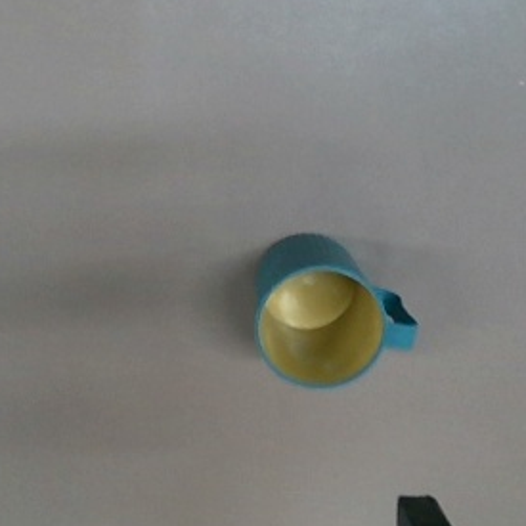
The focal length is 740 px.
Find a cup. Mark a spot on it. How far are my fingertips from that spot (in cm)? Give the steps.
Where the fingertips would meet: at (179, 511), depth ≈ 16.4 cm
Cup: at (324, 324), depth ≈ 55.0 cm
Forward = object depth - fingertip depth = 55.0 - 16.4 = 38.6 cm
Right of the fingertips ≈ 8.2 cm
Down from the fingertips ≈ 0.1 cm
Total distance = √(forward² + right² + down²) = √(38.6² + 8.2² + 0.1²) = 39.5 cm
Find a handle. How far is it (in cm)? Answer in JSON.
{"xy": [400, 324], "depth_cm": 47.9}
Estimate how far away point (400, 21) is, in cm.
50.4
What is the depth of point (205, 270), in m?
0.553
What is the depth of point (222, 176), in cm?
53.4
